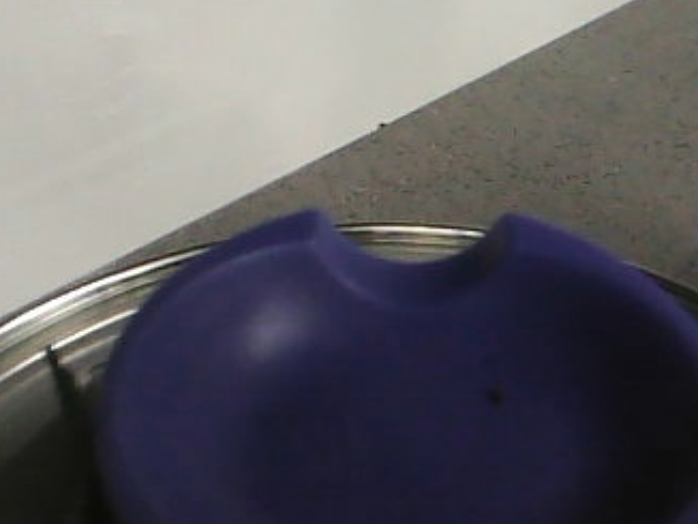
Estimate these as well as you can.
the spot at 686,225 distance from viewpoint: 45.6 cm
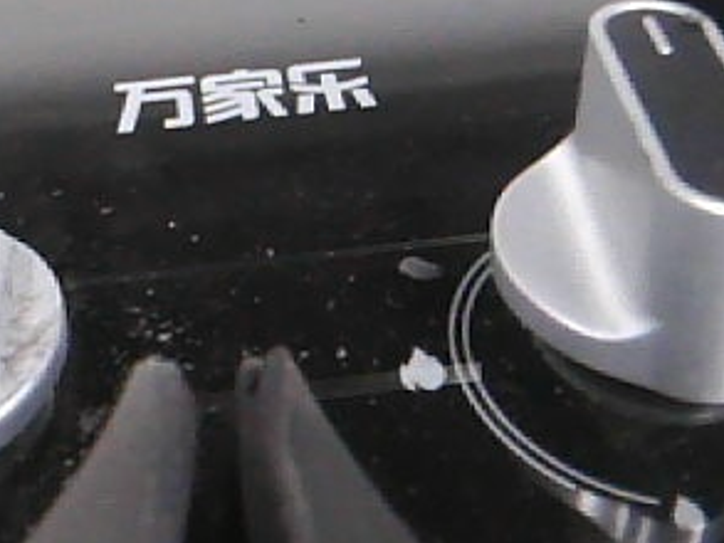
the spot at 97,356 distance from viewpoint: 17.5 cm
